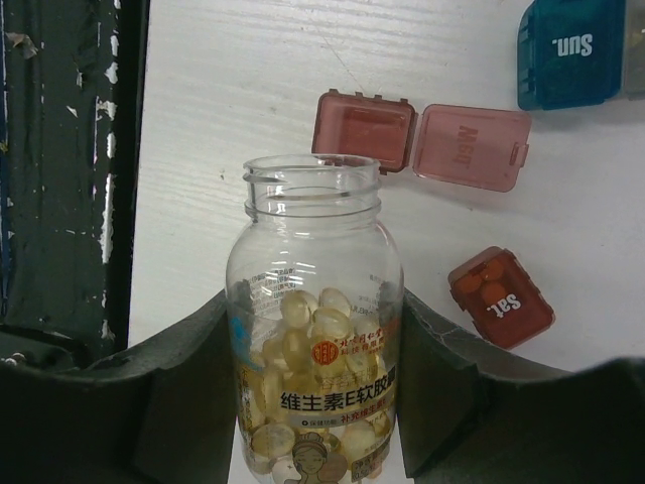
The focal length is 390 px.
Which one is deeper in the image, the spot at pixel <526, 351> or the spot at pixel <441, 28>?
The more distant is the spot at pixel <526, 351>.
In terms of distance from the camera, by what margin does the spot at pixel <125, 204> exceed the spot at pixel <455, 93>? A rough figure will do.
36mm behind.
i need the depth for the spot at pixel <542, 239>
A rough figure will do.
174mm.
